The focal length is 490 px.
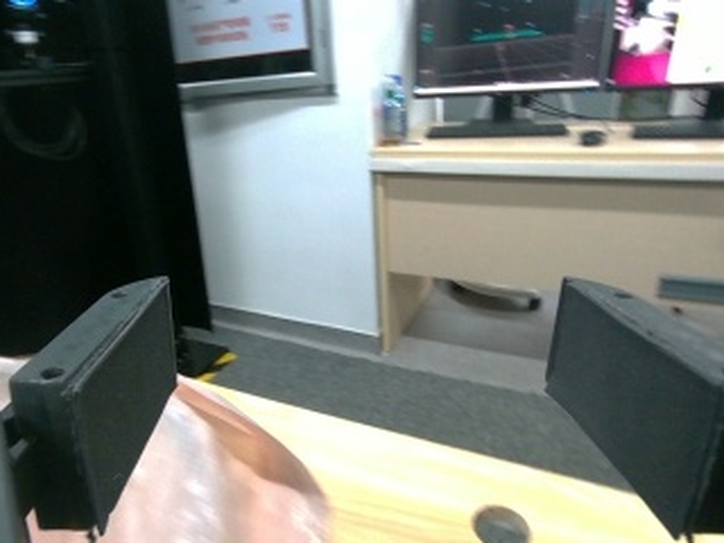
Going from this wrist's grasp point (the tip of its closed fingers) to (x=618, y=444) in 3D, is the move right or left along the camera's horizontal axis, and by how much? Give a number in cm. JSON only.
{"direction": "right", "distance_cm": 4.4}

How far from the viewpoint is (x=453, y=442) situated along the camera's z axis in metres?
1.394

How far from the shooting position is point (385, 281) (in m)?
1.712

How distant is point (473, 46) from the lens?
1687mm

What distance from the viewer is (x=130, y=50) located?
4.580 feet

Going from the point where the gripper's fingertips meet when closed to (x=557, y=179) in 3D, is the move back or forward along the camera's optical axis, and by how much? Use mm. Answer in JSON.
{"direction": "forward", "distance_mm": 1257}

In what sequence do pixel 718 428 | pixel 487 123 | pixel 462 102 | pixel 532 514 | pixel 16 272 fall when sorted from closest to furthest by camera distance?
pixel 718 428, pixel 532 514, pixel 16 272, pixel 487 123, pixel 462 102

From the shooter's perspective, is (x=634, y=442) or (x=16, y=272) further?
(x=16, y=272)

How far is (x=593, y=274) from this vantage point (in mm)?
1438

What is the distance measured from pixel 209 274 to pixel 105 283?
1.445 ft

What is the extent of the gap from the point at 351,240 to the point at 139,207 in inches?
28.02

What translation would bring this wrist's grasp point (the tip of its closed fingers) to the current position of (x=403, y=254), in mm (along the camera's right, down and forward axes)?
(137, -63, 1551)

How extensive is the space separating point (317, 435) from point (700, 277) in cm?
119.4

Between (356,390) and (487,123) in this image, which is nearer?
(356,390)

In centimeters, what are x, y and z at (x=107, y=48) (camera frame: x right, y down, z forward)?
(-73.5, -64.5, 135.1)

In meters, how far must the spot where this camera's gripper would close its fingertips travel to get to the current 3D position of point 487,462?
0.485

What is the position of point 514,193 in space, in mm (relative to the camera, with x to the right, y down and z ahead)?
(427, -221, 1432)

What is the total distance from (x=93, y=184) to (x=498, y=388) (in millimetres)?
1474

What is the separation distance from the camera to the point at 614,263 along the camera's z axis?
1.402 meters

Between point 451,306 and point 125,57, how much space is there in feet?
4.963

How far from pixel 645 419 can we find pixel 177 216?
1672 millimetres

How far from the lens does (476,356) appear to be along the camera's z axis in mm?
1773

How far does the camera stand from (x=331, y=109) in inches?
60.04

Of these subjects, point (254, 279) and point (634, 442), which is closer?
point (634, 442)

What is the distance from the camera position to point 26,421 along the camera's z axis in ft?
0.198

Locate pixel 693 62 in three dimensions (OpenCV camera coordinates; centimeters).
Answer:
(92.0, -58.5, 145.3)

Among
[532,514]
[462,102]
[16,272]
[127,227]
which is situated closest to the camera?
[532,514]
